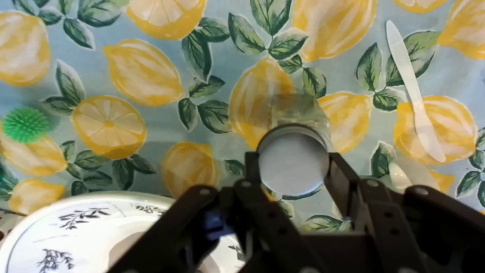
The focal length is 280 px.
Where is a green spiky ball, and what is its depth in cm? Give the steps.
Position in the image: (25, 124)
Edges: (14, 109), (37, 140)
Size in pixels = √((37 - 14)² + (140 - 109)²) = 39 px
Real size ≈ 3.7 cm
Distance from the camera = focal length × real size / size in pixels = 280 × 3.7 / 39 = 26.6 cm
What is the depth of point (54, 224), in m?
0.31
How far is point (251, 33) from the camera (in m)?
0.26
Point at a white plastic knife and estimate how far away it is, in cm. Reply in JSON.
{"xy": [415, 94], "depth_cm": 26.7}
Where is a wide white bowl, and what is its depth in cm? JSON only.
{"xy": [87, 243], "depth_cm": 34.9}
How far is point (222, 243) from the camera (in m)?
0.34
